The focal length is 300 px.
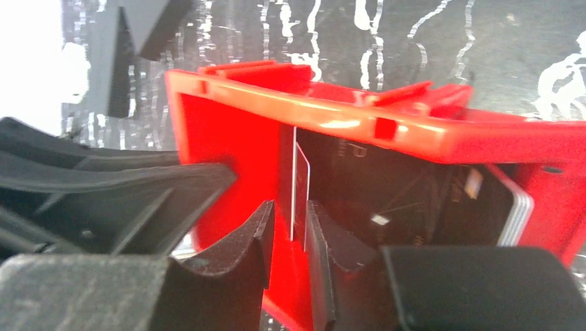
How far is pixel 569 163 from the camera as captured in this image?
0.086 m

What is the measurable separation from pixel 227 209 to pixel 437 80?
153mm

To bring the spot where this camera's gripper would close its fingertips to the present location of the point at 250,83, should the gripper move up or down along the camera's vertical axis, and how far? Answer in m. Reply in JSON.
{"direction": "up", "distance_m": 0.061}

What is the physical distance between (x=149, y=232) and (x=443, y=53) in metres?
0.198

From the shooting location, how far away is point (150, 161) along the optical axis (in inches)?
6.82

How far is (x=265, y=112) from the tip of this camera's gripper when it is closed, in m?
0.057

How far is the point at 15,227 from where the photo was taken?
0.427ft

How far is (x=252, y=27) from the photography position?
280 mm

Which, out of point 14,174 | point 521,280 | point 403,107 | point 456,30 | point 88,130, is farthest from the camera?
point 88,130

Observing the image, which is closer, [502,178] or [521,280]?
[521,280]

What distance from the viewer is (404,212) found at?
0.178 metres

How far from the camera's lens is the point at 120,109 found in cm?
44.7

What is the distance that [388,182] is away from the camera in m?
0.186

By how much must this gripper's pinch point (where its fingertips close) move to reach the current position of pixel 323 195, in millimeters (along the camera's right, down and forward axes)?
(24, 1, 70)

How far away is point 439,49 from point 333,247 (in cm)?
15.1

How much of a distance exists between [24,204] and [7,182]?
17 mm

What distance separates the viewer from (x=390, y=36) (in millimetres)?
196

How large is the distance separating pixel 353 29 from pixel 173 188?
163 mm

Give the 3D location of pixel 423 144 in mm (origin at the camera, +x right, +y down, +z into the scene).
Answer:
(32, -6, 74)

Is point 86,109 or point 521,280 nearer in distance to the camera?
point 521,280

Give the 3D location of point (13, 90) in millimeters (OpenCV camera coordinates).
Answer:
(-630, -176, 667)

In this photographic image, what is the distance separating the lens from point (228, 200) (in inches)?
7.71

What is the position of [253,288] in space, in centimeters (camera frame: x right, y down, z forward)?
(-1.2, 3.6, 8.9)

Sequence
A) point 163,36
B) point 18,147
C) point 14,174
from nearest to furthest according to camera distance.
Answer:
1. point 14,174
2. point 18,147
3. point 163,36

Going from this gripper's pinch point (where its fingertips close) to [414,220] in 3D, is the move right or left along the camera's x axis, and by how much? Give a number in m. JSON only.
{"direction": "right", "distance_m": 0.072}

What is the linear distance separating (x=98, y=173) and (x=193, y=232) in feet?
0.215

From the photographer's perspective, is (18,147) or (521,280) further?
(18,147)
